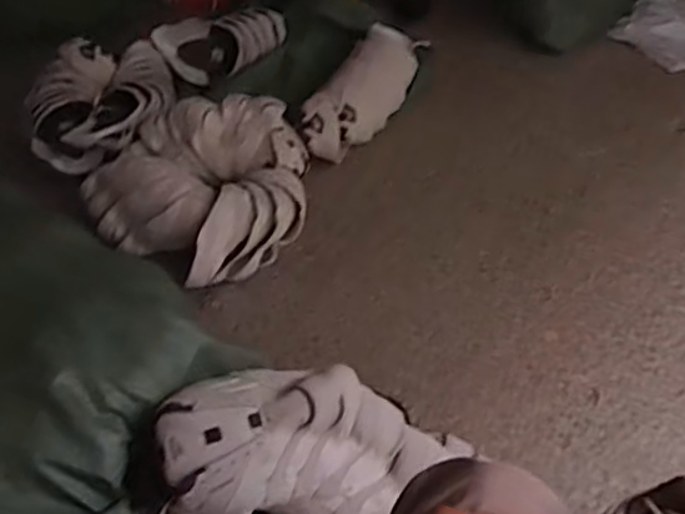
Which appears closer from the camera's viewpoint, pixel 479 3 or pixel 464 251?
pixel 464 251

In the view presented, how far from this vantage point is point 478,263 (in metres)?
1.203

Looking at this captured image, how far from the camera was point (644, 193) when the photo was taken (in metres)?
1.300

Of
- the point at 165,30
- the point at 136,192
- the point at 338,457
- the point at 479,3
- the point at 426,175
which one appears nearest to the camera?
the point at 338,457

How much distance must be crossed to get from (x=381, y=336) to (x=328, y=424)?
0.333m

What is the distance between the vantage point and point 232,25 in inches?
64.24

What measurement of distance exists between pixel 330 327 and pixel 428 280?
0.604 ft

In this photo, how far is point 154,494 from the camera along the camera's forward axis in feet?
2.624

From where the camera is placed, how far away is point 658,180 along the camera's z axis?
4.320 ft

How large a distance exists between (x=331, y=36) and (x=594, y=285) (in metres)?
0.906

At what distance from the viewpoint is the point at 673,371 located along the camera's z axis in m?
1.022

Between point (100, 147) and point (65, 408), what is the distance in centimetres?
75.8

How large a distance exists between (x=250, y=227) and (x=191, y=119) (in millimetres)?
280

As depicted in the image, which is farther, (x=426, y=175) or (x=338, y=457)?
(x=426, y=175)

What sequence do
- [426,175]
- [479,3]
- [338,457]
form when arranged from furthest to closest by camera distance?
[479,3], [426,175], [338,457]

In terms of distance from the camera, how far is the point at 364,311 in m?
1.155

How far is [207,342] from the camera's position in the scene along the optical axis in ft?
2.874

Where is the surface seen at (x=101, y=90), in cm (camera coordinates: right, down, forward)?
(-49.6, -34.3, 147.2)

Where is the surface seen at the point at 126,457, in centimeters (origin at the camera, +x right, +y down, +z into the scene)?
(-22.4, 20.8, 74.3)

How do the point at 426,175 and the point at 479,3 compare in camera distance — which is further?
the point at 479,3

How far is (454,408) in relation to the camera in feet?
3.348

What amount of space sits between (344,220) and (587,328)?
0.450m

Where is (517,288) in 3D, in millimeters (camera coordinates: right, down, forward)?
(284, 52, 1163)
